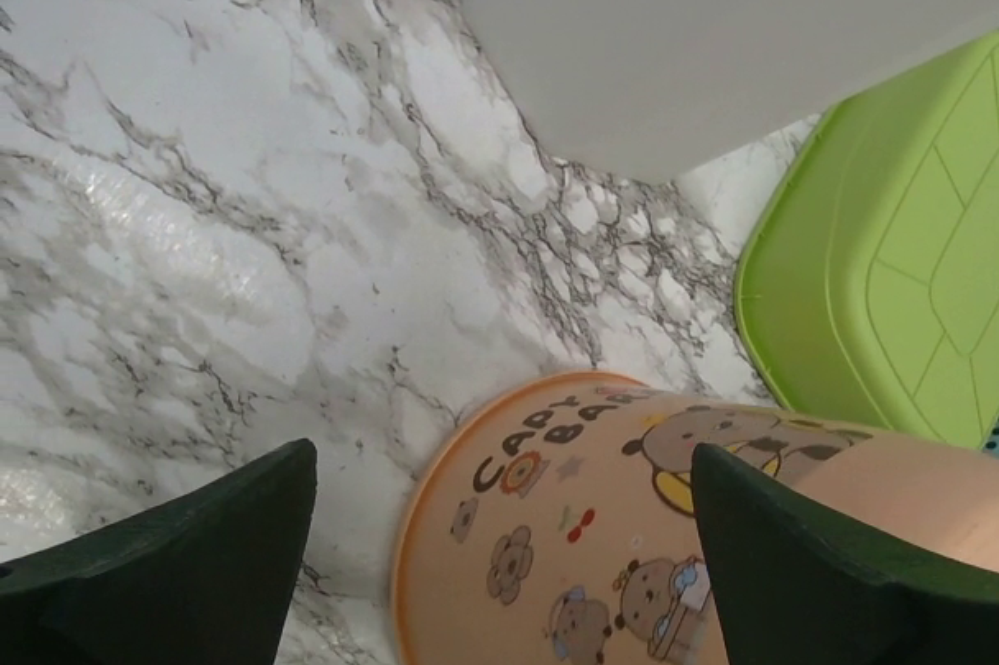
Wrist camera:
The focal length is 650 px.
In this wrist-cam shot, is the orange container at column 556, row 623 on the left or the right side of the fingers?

Right

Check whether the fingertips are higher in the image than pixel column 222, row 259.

No

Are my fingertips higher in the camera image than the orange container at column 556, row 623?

Yes

